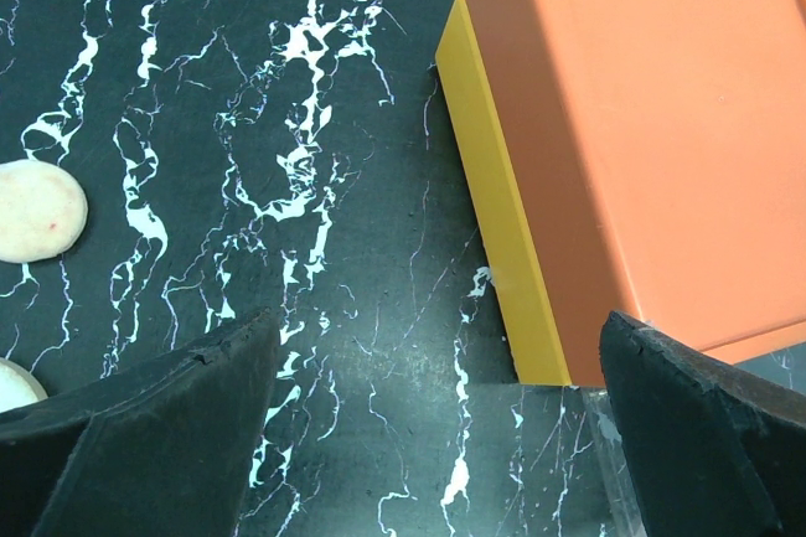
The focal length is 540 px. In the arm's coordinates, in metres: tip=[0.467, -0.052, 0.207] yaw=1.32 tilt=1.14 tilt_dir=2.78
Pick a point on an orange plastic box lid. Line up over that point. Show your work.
Orange plastic box lid: pixel (717, 213)
Spot straight below the gripper: (369, 360)
Offset right in the picture: about 0.131 m
Offset up in the picture: about 0.055 m
Picture right, in the arm's axes = (cos(yaw), sin(yaw)) = (cos(1.32), sin(1.32)) = (0.248, 0.969)
Picture up, in the arm's axes = (-sin(yaw), cos(yaw)) = (-0.969, 0.248)
Move = offset right * picture right + offset up * picture up = 0.131 * (0.248, 0.969) + 0.055 * (-0.969, 0.248) = (-0.021, 0.141) m
Goal = tip + move = (0.467, -0.052) + (-0.021, 0.141) = (0.446, 0.089) m
Length of the move = sqrt((-0.021)^2 + 0.141^2) = 0.143 m
Lined up before moving (within 0.02 m)? 0.143 >= 0.02, so no
